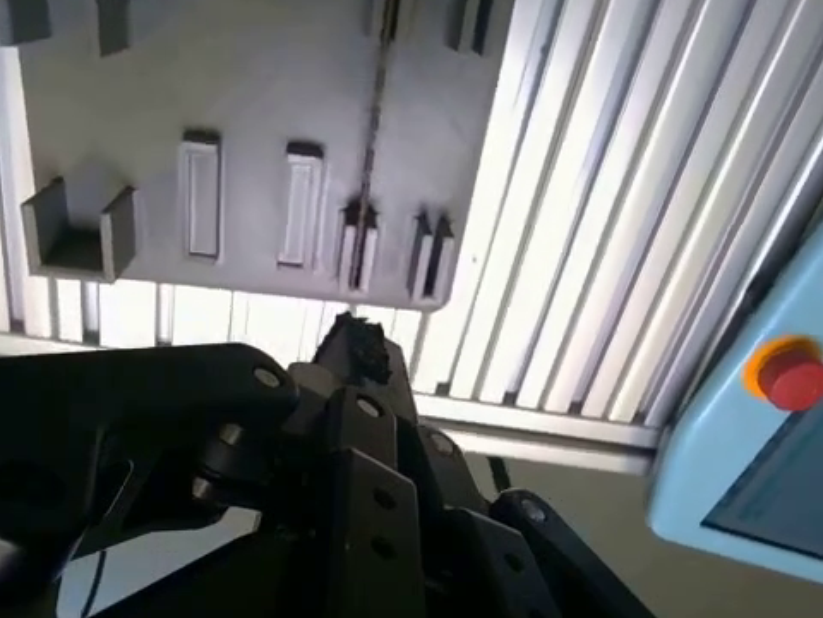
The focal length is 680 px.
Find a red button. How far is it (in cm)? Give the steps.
Location: (794, 380)
Opposite edges: (771, 356), (816, 401)
Size in the image = sqrt((816 - 771)^2 + (401 - 356)^2) = 64 px
True size ≈ 3.0 cm
Distance = focal length * true size / size in the image = 680 * 3.0 / 64 = 31.9 cm
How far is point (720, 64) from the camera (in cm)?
29.7
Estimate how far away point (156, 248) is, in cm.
33.4
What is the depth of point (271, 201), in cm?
32.1
